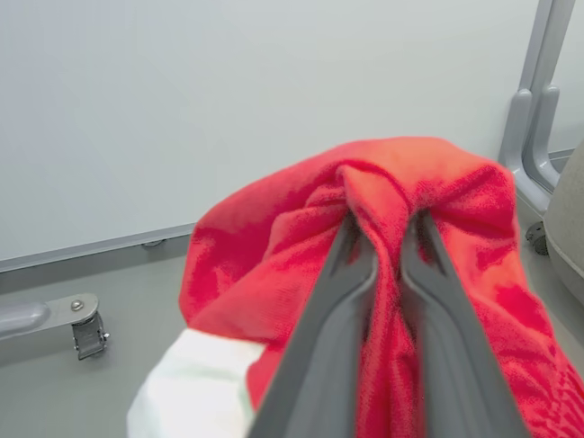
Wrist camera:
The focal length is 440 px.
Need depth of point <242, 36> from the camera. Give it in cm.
57.0 cm
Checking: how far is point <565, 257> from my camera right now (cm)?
56.8 cm
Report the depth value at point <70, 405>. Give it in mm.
610 mm
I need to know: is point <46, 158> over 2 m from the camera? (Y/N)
N
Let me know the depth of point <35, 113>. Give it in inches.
22.8 in
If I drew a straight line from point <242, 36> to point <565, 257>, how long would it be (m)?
0.530 m
